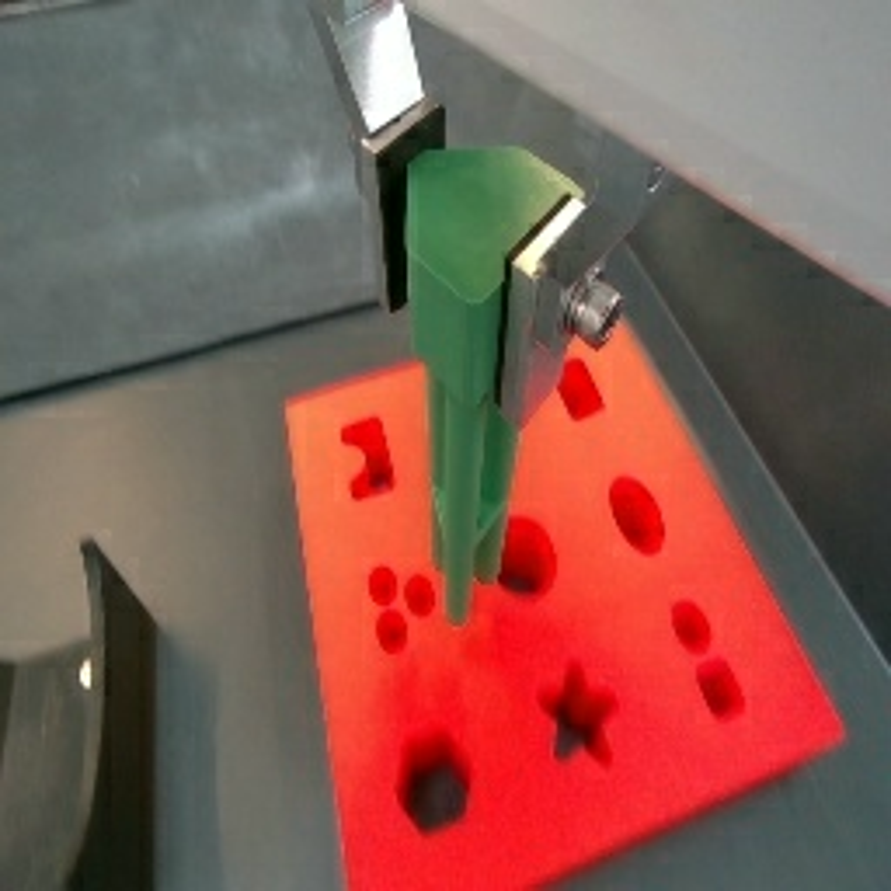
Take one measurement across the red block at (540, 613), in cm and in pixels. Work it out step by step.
Actual span ≈ 23.0 cm
Edges: (317, 650), (764, 578)
Span in the image = √((764 - 317)² + (650 - 578)²) = 453 px
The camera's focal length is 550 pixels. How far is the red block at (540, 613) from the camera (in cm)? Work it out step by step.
Depth = focal length · actual span / span in the image = 550 · 23.0 / 453 = 27.9 cm
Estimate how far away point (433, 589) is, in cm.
28.1
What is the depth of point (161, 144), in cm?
41.9
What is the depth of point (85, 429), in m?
0.397
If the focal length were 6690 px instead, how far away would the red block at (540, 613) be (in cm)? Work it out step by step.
Depth = focal length · actual span / span in the image = 6690 · 23.0 / 453 = 339.7 cm
